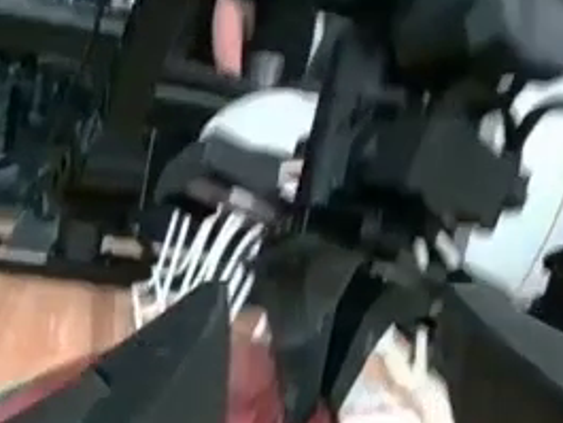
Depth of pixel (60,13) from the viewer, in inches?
41.3 in
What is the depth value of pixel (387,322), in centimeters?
31.9 cm
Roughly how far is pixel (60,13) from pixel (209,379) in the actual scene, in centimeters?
107.2 cm
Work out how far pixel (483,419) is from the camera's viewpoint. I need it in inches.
3.5 in
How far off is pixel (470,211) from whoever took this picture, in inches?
11.9 in
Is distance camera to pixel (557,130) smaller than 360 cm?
Yes
